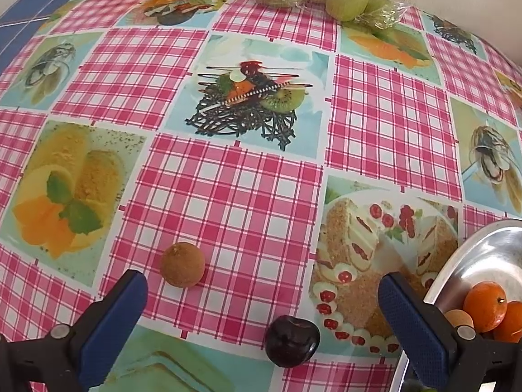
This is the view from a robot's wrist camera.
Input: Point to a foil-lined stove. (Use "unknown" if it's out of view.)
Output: unknown
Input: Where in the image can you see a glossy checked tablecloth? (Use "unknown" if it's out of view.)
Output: (233,198)
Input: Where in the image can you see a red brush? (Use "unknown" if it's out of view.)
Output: unknown
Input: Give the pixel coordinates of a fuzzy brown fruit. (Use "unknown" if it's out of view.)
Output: (182,263)
